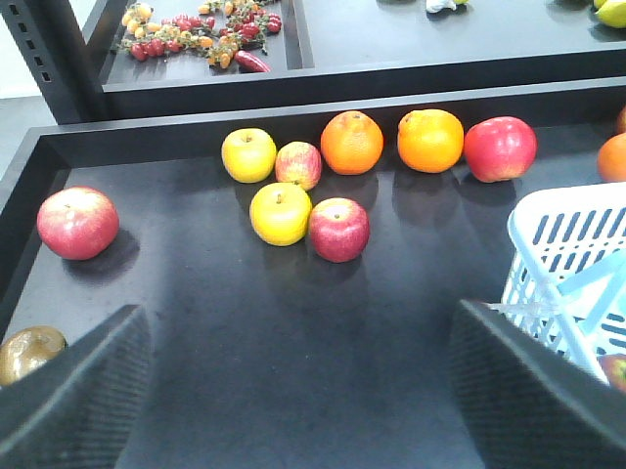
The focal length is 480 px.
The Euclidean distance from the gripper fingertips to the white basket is 34 cm.
